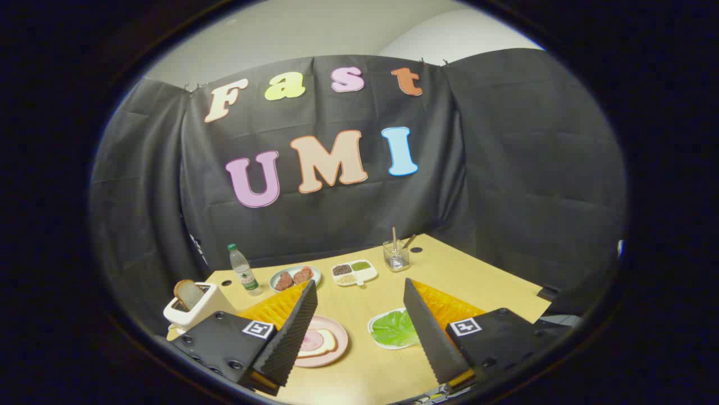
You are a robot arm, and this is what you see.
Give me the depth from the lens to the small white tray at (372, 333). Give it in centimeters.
about 34.4 cm
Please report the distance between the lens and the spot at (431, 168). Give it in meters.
about 0.928 m
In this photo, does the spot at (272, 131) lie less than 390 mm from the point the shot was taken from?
nope
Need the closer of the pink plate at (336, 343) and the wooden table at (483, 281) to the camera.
the pink plate
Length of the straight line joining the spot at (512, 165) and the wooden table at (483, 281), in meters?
about 0.684 m
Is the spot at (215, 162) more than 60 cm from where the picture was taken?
yep
